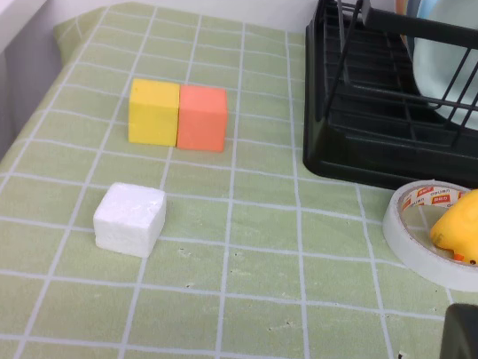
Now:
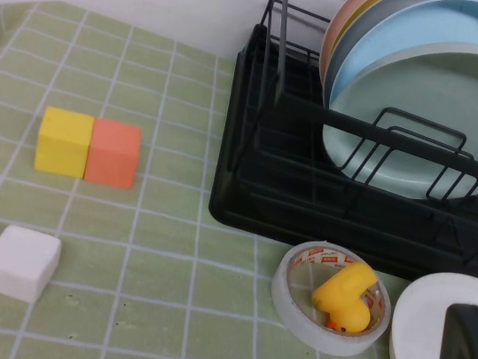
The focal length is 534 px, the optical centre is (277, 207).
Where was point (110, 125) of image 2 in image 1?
[195, 89]
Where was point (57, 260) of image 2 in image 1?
[164, 214]
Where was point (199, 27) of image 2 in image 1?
[265, 5]
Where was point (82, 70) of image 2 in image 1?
[159, 56]
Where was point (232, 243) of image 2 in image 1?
[333, 192]
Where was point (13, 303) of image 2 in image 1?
[127, 258]
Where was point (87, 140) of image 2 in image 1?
[176, 104]
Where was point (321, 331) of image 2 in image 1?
[449, 263]
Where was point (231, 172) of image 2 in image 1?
[321, 121]
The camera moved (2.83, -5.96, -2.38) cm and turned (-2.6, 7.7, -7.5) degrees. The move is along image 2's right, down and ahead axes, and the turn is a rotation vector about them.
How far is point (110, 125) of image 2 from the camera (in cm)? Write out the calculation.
Match in image 1: (195, 89)
Lens distortion: small
With the camera's turn undone = (195, 89) rotated by (2.6, -7.7, 7.5) degrees = (137, 45)
Parallax in y = 45 - 125 = -80 px
Pixels from centre = 45 - 207 = -162 px
Depth = (focal length × move down - pixels from centre × move ahead) / parallax = (534 × (-5.96) - (-162) × (-2.38)) / (-80) = (-3182.64 - 385.56) / (-80) = -3568.2 / (-80) = 44.6 cm
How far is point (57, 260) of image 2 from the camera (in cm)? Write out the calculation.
Match in image 1: (164, 214)
Lens distortion: small
With the camera's turn undone = (164, 214) rotated by (2.6, -7.7, 7.5) degrees = (88, 169)
Parallax in y = 169 - 260 = -91 px
Pixels from centre = 169 - 207 = -38 px
Depth = (focal length × move down - pixels from centre × move ahead) / parallax = (534 × (-5.96) - (-38) × (-2.38)) / (-91) = (-3182.64 - 90.44) / (-91) = -3273.08 / (-91) = 36.0 cm
